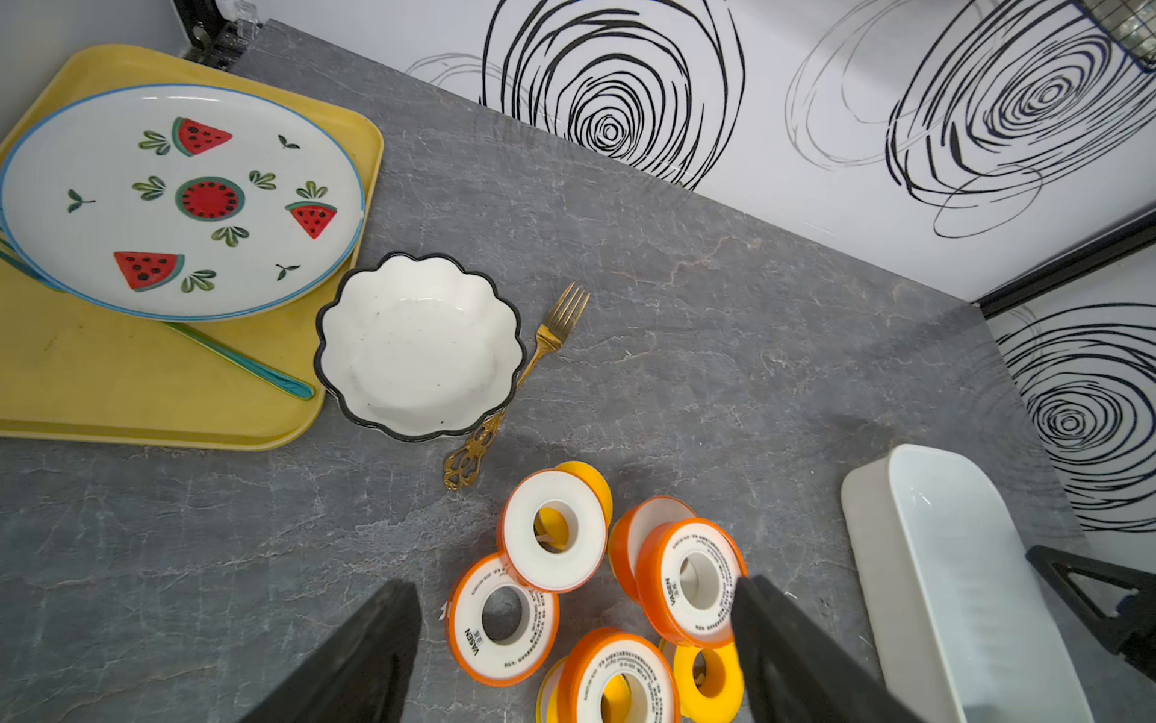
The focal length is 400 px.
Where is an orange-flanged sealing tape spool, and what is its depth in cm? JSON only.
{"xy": [500, 664], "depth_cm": 24.8}
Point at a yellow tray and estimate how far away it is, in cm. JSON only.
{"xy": [102, 378], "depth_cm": 25.0}
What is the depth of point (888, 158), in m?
0.537
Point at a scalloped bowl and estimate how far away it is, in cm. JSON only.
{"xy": [419, 357], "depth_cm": 31.8}
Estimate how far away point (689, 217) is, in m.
0.529
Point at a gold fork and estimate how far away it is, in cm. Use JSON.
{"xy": [463, 463], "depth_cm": 30.7}
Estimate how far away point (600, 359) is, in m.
0.389
